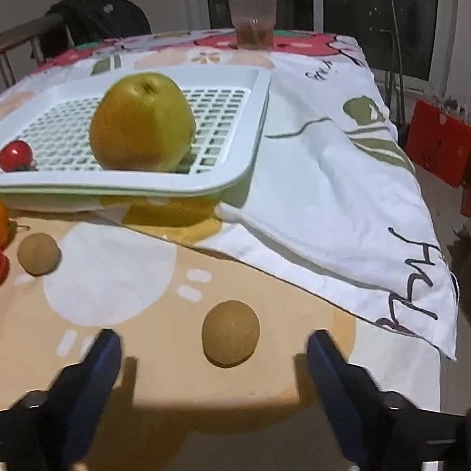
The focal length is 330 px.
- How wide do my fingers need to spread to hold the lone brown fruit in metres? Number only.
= 0.025
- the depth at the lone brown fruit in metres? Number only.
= 0.130
